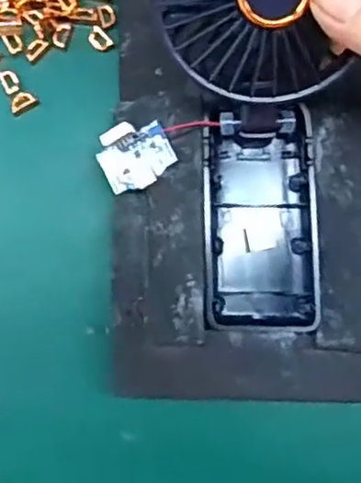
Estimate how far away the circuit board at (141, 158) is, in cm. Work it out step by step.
Endpoints: (102, 170), (168, 137)
Real span ≈ 3.1 cm
Span in the image = √((168 - 102)² + (170 - 137)²) = 74 px
Focal length ≈ 650 px
Depth = focal length · real span / span in the image = 650 · 3.1 / 74 = 27.2 cm
